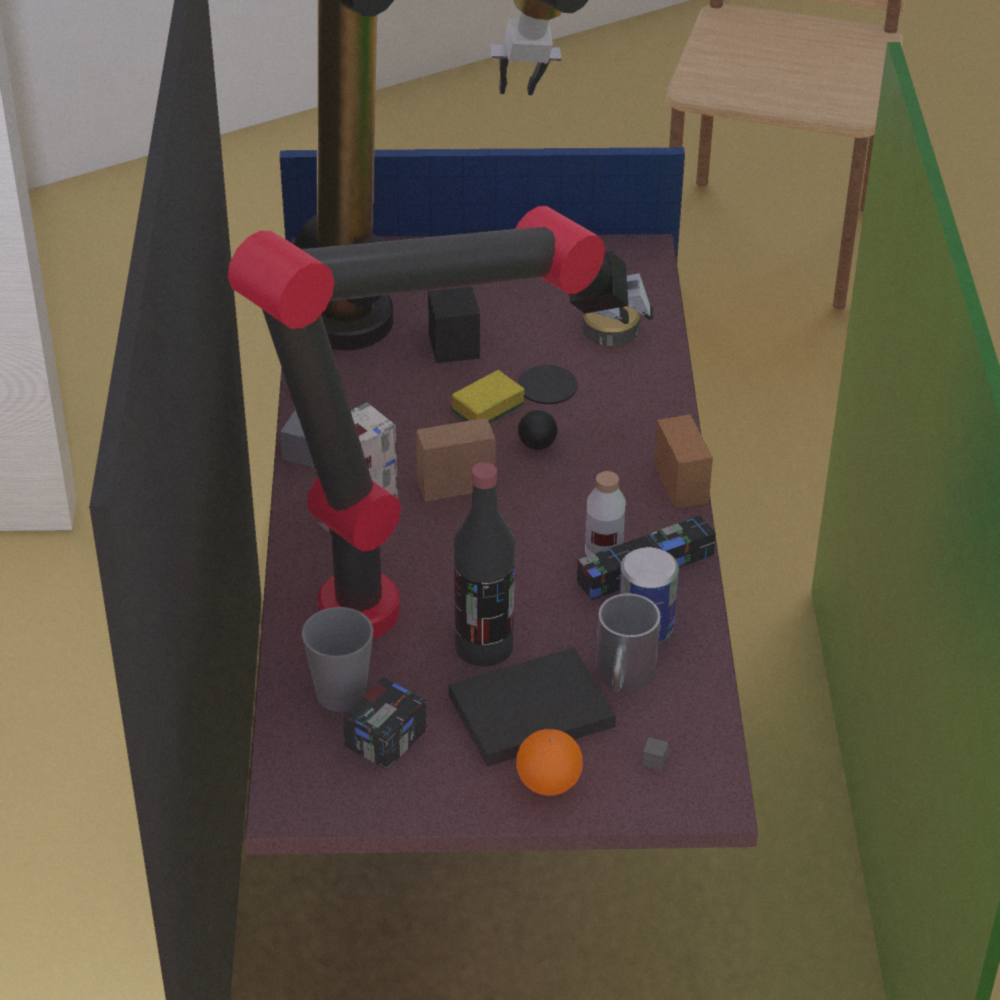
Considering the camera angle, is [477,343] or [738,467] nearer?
[477,343]

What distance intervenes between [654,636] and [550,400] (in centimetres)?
58.1

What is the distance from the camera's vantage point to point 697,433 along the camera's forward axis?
3096 millimetres

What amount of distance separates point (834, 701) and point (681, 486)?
986 millimetres

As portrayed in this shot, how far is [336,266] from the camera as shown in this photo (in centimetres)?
252.6

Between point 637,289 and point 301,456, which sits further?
point 301,456

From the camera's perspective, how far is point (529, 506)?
3.108 metres

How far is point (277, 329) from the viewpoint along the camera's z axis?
8.306 ft

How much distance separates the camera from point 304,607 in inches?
116.38

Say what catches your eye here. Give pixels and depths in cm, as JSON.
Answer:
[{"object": "bottle", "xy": [604, 514], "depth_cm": 296.3}, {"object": "mug", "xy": [627, 642], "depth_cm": 278.8}]

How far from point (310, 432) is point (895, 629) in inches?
44.21

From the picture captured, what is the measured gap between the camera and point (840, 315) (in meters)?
4.804

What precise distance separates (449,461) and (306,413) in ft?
1.525

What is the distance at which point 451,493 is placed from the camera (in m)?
3.116

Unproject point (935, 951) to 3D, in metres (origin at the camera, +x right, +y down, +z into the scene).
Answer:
(0.608, 0.630, 3.128)

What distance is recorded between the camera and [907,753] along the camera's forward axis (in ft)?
10.843

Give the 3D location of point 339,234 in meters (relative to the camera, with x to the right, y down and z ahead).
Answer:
(-0.234, -0.387, 3.262)

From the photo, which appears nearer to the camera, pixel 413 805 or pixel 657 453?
pixel 413 805
